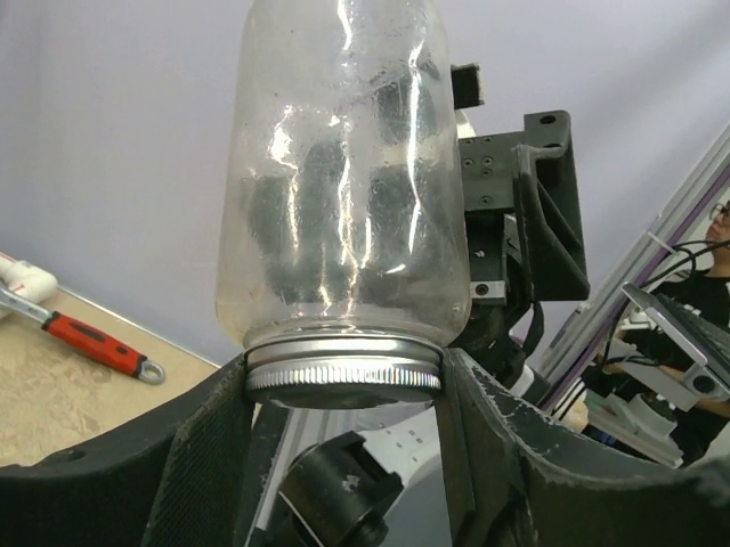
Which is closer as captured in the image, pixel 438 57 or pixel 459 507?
pixel 459 507

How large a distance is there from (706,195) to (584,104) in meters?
0.182

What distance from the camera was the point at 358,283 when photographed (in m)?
0.123

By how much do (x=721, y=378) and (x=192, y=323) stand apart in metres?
0.632

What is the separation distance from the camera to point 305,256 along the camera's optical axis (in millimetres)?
125

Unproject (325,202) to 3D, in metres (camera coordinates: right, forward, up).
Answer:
(-0.010, 0.128, 0.018)

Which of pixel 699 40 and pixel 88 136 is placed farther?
pixel 88 136

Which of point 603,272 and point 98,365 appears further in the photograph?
point 603,272

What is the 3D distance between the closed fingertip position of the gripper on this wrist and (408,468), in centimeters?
31.0

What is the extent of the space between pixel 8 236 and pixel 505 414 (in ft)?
2.514

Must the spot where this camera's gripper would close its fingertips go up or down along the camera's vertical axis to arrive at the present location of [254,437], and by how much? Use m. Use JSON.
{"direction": "down", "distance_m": 0.168}

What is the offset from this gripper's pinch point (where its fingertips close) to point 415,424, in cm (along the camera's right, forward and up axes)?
(5.2, 32.7, -12.1)

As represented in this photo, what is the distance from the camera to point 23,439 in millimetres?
429

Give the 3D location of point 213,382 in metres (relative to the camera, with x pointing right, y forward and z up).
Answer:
(-0.035, 0.114, -0.025)

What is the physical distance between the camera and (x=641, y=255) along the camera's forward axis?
596mm

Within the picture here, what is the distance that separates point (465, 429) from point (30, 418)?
0.481 m

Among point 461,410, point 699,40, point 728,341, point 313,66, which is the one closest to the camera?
point 461,410

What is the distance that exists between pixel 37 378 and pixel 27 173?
0.297 m

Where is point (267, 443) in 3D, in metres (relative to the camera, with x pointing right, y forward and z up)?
(-0.115, 0.581, -0.201)

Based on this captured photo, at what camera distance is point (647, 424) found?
3.792 ft

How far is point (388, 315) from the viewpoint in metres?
0.125

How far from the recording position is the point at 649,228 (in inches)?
23.50

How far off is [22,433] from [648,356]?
0.710 metres

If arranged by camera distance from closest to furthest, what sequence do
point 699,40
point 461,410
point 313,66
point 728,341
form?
point 461,410
point 313,66
point 699,40
point 728,341

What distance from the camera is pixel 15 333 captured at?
0.521 m

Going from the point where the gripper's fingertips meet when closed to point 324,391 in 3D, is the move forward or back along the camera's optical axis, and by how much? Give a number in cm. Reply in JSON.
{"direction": "back", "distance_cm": 2.8}

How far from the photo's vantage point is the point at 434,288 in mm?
130
